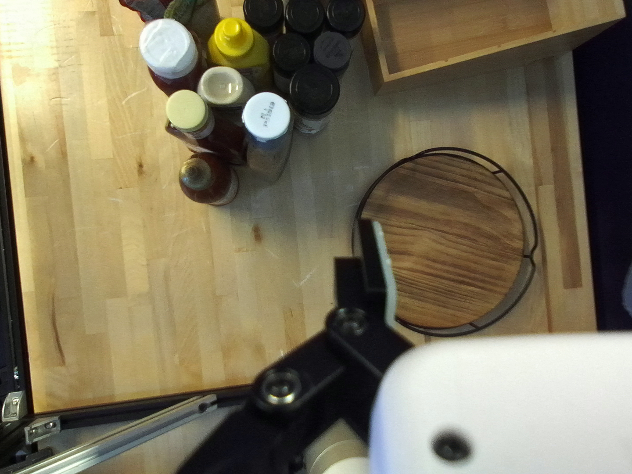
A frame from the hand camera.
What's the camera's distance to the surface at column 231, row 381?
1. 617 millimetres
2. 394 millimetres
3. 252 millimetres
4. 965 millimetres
1
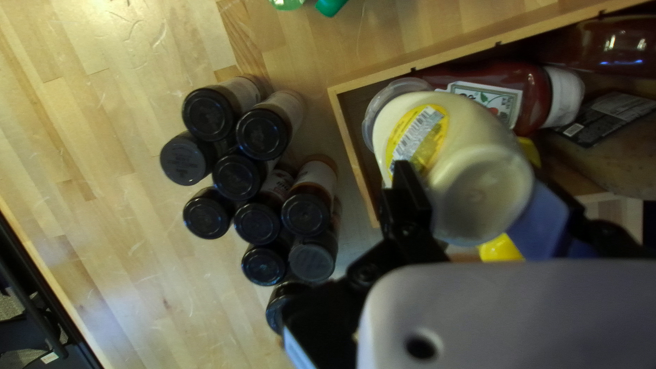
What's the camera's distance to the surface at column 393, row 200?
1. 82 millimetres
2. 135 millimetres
2
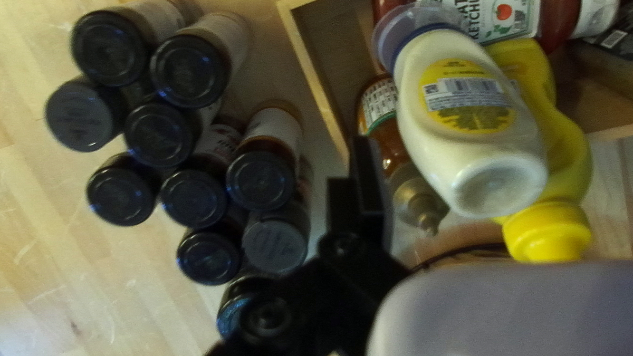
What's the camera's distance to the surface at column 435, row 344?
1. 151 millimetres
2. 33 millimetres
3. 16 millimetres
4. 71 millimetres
4
